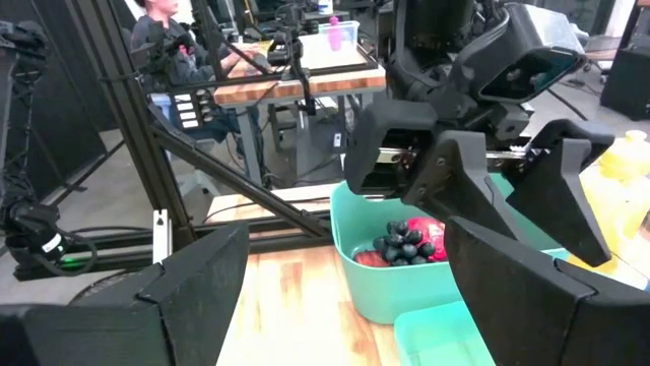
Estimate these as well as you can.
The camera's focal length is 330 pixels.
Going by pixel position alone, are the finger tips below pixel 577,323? No.
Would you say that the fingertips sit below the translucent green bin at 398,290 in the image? No.
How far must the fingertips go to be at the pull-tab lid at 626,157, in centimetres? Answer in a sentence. The separation between the fingertips and the pull-tab lid at 626,157 measures 40.7 cm.
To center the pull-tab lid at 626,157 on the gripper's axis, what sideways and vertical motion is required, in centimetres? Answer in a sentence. The sideways and vertical offset from the gripper's axis to the pull-tab lid at 626,157 is 32.0 cm to the right and 4.5 cm down.
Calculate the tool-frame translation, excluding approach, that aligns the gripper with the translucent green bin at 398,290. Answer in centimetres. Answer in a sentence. Aligning the claw with the translucent green bin at 398,290 in the end effector's frame takes 7.0 cm to the right and 17.6 cm down.
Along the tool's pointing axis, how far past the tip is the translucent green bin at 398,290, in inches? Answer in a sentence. The along-axis distance from the fingertips to the translucent green bin at 398,290 works out to 7.5 in.
